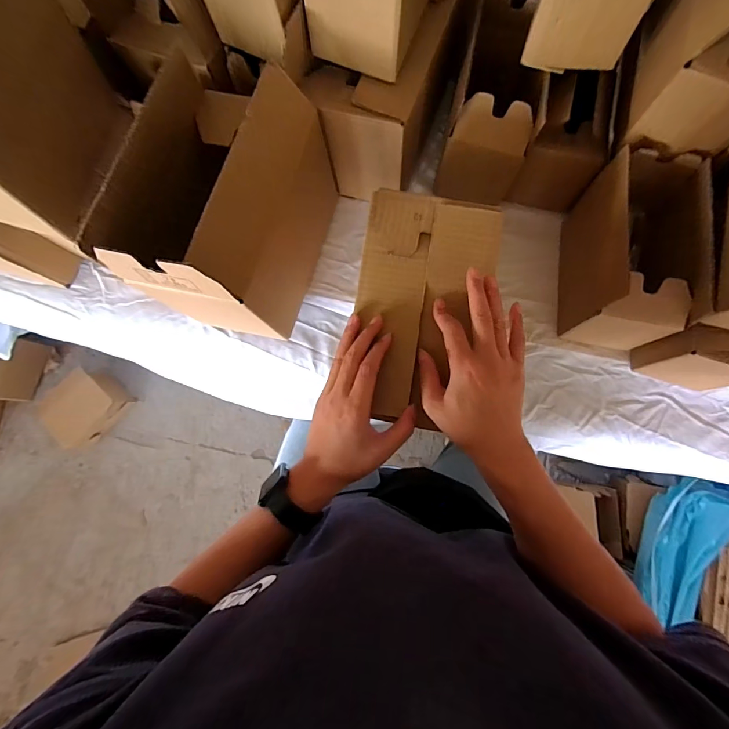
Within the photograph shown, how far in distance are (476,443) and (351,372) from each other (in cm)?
12.8

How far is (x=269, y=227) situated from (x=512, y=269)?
1.180 ft

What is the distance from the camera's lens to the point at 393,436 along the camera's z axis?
0.354 m

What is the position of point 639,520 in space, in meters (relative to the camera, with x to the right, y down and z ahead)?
(0.657, 0.369, 0.891)

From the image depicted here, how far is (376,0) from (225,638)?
49.0cm

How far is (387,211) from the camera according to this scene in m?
0.377

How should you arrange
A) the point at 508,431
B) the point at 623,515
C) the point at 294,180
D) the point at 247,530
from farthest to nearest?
the point at 623,515 → the point at 294,180 → the point at 247,530 → the point at 508,431

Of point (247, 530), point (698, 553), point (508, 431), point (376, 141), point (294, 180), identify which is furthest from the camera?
point (698, 553)

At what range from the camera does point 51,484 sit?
1.144 m

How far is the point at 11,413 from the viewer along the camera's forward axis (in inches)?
46.75

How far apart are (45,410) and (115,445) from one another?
203 mm

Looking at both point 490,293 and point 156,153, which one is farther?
point 156,153

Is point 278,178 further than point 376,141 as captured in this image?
No

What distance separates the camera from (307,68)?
420 millimetres

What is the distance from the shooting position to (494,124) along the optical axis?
427mm

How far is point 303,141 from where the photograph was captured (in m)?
0.394

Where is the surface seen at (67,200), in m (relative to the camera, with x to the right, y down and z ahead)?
(-0.301, -0.168, 0.395)

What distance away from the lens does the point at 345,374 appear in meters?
0.355

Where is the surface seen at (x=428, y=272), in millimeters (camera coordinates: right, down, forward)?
(66, -93, 375)

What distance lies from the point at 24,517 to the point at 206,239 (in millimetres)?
1272

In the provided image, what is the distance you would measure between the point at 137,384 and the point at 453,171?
3.569 ft

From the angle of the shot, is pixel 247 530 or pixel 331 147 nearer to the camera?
pixel 247 530

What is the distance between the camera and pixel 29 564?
3.643 ft
